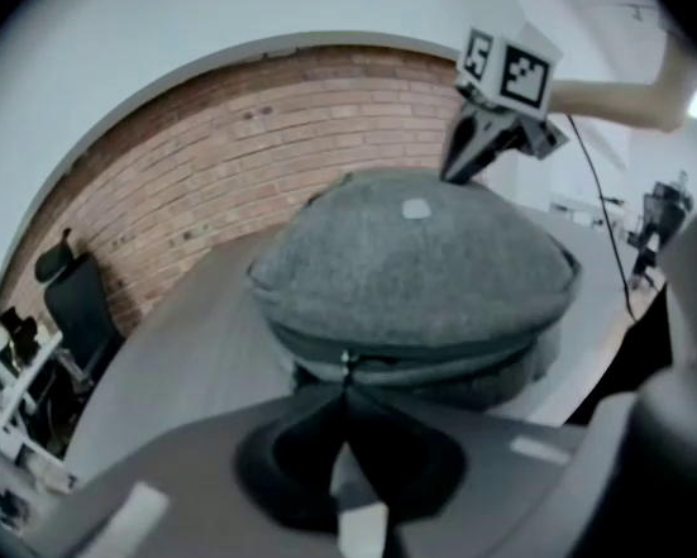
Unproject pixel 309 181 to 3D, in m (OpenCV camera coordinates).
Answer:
(-0.152, -0.386, 0.704)

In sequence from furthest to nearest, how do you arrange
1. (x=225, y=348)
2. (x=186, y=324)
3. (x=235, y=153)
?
(x=235, y=153)
(x=186, y=324)
(x=225, y=348)

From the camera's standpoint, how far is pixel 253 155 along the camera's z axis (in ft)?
1.980

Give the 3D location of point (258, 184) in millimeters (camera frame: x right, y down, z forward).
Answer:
(-340, -370, 655)

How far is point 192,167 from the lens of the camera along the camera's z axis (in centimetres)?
55.0

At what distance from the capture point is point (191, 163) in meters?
0.542

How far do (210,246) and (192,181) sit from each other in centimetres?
27.1

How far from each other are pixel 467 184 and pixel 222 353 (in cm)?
37.7

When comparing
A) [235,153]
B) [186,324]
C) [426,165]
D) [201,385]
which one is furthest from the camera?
[426,165]

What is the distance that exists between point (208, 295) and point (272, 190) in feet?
1.725

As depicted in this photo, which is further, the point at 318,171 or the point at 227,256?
the point at 318,171

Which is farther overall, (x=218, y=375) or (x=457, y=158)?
(x=457, y=158)

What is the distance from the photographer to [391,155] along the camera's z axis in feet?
2.404

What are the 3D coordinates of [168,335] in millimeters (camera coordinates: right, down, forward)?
(-279, 84, 220)

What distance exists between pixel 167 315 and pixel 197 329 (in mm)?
138

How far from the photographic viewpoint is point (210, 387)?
0.144 metres

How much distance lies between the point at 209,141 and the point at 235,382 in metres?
0.831

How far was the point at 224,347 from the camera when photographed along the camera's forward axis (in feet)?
0.631

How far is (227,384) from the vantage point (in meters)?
0.148

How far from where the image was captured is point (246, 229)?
71.3 centimetres

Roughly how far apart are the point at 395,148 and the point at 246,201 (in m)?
0.649

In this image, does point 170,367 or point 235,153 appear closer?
point 170,367

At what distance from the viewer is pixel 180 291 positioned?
1.192 feet
